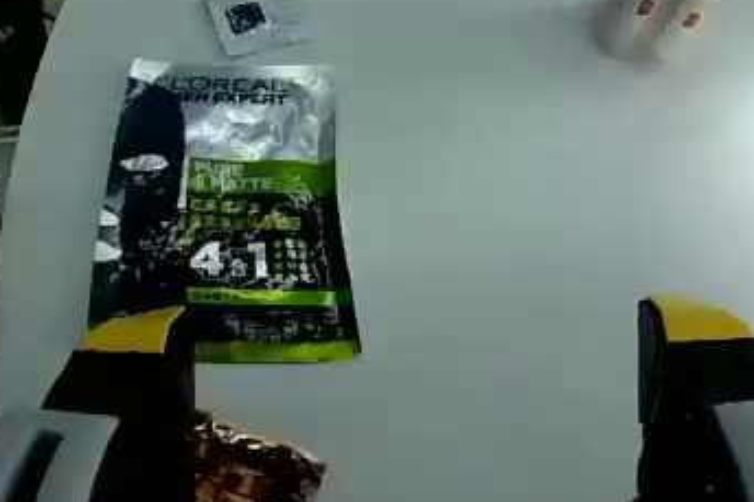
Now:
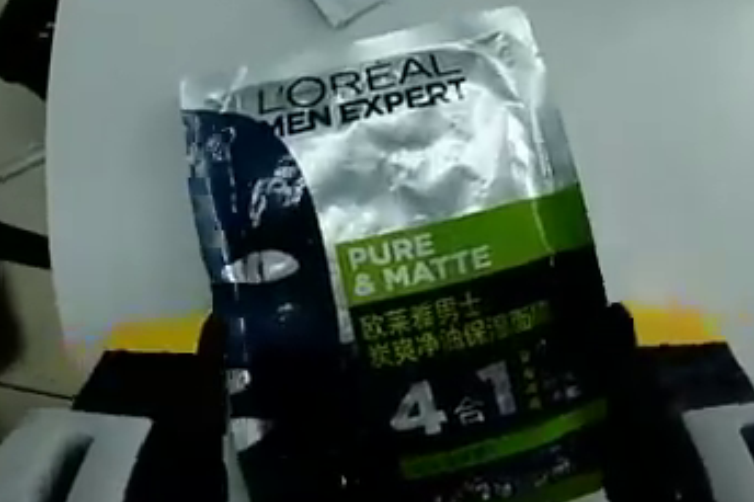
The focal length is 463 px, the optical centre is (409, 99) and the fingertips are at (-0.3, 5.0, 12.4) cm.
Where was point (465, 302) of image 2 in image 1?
[251, 205]
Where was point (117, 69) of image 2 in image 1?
[97, 45]
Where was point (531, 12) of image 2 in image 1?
[340, 72]
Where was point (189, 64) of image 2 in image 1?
[140, 55]
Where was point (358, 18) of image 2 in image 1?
[242, 56]
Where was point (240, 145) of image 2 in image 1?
[155, 100]
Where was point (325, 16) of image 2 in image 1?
[225, 51]
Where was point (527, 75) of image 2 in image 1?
[322, 101]
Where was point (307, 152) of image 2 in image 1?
[190, 111]
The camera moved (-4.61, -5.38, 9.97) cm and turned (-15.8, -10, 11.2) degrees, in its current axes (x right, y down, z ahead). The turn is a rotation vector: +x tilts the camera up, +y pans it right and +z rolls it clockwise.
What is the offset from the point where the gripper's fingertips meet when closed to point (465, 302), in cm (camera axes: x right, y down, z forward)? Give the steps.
Same point in image 1: (251, 205)
Lens distortion: large, but it mostly cancels out here
With the camera's turn undone = (251, 205) rotated by (15.8, 10, -11.2) degrees = (350, 93)
Parallax in y = 93 − 302 = -209 px
Pixels from centre = 93 − 99 = -6 px
Depth = (focal length × move down − pixels from centre × move ahead) / parallax = (463 × (-5.38) − (-6) × 9.97) / (-209) = (-2490.94 − (-59.82)) / (-209) = -2431.12 / (-209) = 11.6 cm
Right of the camera ≈ 1.5 cm
Down from the camera ≈ 5.5 cm
From the fingertips = (right, down, depth) − fingertips = (1.5, 5.5, 11.6) − (-0.3, 5.0, 12.4) = (1.8, 0.5, -0.8) cm
Is that point where the fingertips would close? yes
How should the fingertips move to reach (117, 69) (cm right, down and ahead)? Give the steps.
Same point in image 1: (97, 45)
Lens distortion: too large to triangulate
Depth ≈ 15.1 cm
Right of the camera ≈ -11.1 cm
Down from the camera ≈ -1.2 cm
From the fingertips = (right, down, depth) − fingertips = (-11.1, -1.2, 15.1) − (-0.3, 5.0, 12.4) = (-10.8, -6.2, 2.7) cm
Is that point where the fingertips would close? no
